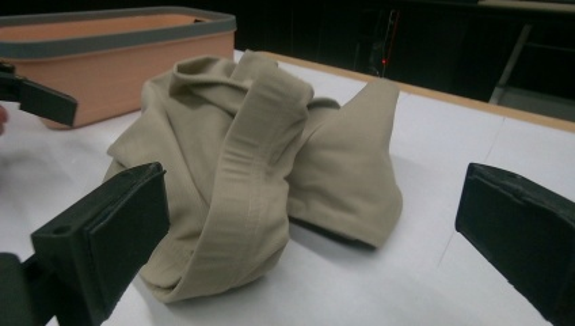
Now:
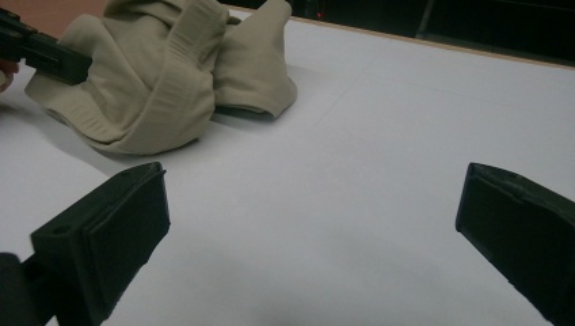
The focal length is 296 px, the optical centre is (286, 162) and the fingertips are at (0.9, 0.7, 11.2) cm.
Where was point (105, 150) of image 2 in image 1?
[166, 299]
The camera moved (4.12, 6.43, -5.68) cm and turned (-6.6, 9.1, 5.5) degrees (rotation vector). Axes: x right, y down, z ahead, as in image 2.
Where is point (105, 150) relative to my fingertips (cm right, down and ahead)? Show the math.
In image 1: (166, 299)
Lens distortion: small
With the camera's turn undone = (166, 299) rotated by (6.6, -9.1, -5.5) degrees = (128, 281)
Disparity in y = 281 - 150 = 131 px
Pixels from centre = 281 - 162 = 119 px
Depth = (focal length × move down - pixels from centre × move ahead) / disparity = (296 × 6.43 - 119 × (-5.68)) / 131 = (1903.28 - (-675.92)) / 131 = 2579.2 / 131 = 19.7 cm
Right of the camera ≈ -12.2 cm
Down from the camera ≈ -0.9 cm
From the fingertips = (right, down, depth) - fingertips = (-12.2, -0.9, 19.7) - (0.9, 0.7, 11.2) = (-13.1, -1.6, 8.5) cm
Would the fingertips close on that exact spot? no
